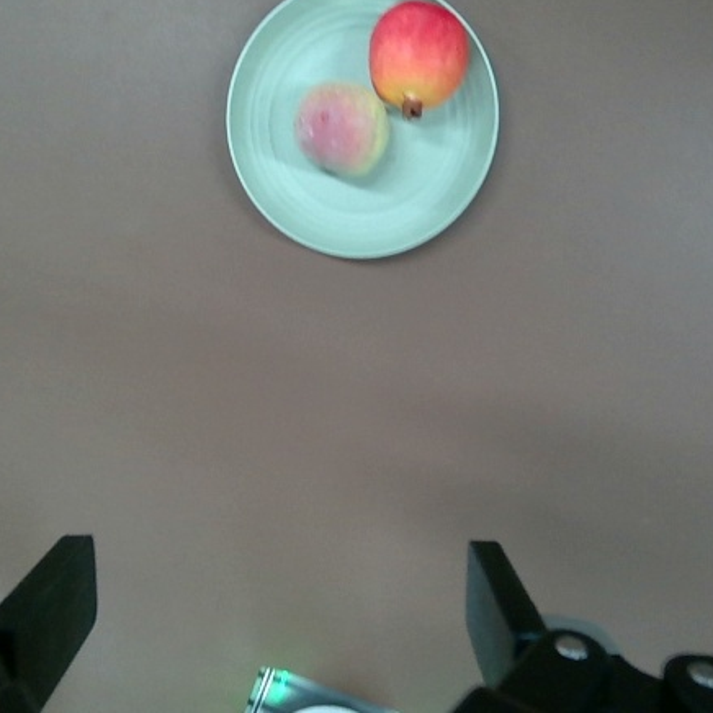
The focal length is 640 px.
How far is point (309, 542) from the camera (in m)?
0.632
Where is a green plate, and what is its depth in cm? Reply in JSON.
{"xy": [313, 41], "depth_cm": 53.2}
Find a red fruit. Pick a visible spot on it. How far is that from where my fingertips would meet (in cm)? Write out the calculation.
Where the fingertips would meet: pixel (287, 553), depth ≈ 16.4 cm
Red fruit: pixel (417, 43), depth ≈ 46.0 cm
Ahead = object depth − fingertip depth = 46.0 − 16.4 = 29.6 cm
Right of the fingertips ≈ 7.5 cm
Down from the fingertips ≈ -26.4 cm
Straight-line distance = √(ahead² + right² + down²) = √(29.6² + 7.5² + (-26.4)²) = 40.4 cm
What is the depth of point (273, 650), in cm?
66.2
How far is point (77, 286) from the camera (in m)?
0.603
